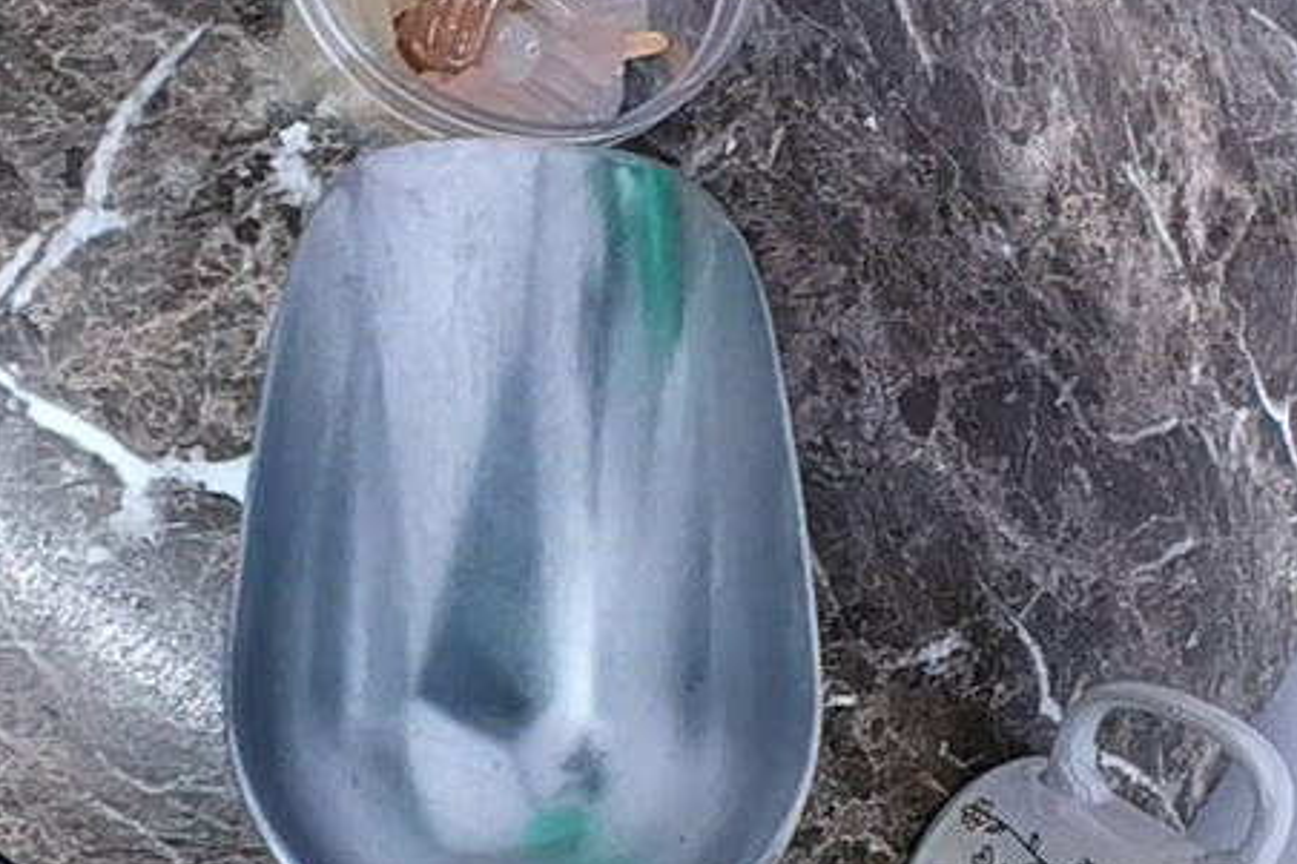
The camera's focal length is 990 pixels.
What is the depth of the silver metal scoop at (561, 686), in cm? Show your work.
True size: about 5.9 cm
Opposite edges: (229, 664), (816, 703)
Apparent size = sqrt((816 - 229)^2 + (703 - 664)^2) = 588 px
Depth = focal length * true size / apparent size = 990 * 5.9 / 588 = 9.9 cm
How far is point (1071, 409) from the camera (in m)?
0.277
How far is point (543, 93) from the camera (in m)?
0.170
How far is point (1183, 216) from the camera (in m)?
0.276
